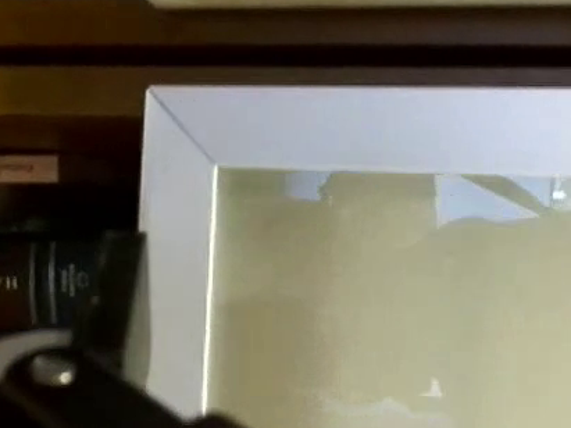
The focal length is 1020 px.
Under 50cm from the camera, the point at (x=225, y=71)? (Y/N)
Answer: Y.
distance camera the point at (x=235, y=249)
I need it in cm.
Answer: Approximately 30.4cm.
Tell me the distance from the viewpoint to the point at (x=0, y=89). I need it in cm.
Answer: Approximately 33.2cm.
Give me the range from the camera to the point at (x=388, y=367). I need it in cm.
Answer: Approximately 31.4cm.
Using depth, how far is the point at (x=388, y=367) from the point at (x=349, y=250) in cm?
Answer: Approximately 3.8cm.
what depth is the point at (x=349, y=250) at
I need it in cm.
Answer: Approximately 30.8cm.
